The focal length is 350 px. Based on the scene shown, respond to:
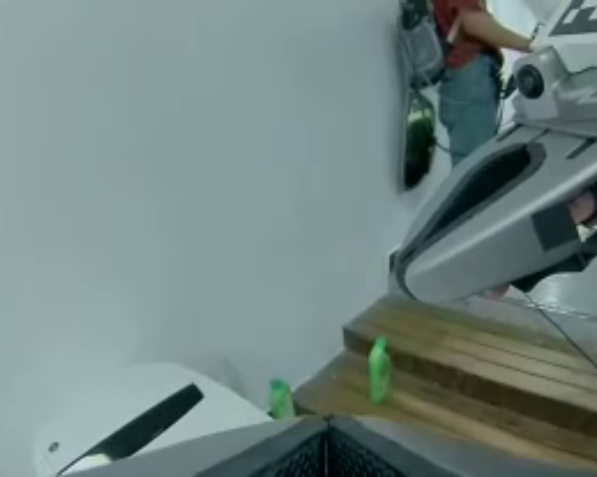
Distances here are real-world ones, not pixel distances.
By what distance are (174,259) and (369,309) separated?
94.4cm

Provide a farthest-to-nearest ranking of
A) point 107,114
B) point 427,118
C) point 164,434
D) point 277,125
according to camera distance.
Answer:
point 427,118 → point 277,125 → point 107,114 → point 164,434

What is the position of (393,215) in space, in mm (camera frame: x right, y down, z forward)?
(429, -106, 1545)

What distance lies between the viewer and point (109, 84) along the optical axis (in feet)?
2.151

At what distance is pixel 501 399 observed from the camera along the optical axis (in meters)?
0.961

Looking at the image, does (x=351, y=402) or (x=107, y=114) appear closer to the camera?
(x=107, y=114)

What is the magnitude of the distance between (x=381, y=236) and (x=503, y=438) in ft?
3.022

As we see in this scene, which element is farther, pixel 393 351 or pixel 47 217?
pixel 393 351

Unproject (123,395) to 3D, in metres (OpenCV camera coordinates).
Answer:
(-0.363, 0.320, 0.650)

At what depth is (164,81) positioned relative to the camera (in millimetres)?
742

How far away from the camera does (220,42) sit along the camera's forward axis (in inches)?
32.26

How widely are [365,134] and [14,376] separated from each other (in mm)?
1306

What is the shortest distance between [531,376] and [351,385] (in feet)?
2.041

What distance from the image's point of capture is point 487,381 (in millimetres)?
989

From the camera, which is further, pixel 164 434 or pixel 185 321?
pixel 185 321

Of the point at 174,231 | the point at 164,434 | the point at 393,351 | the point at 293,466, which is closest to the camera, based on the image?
the point at 293,466

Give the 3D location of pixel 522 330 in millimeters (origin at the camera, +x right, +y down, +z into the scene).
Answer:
(853, 358, 1160)

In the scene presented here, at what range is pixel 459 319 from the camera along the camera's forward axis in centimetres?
131.3

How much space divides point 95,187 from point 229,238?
36.7 cm

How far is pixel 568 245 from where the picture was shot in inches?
4.50

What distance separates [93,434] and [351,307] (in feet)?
3.441

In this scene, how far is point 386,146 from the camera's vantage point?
4.692 ft

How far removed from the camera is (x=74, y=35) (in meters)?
0.584
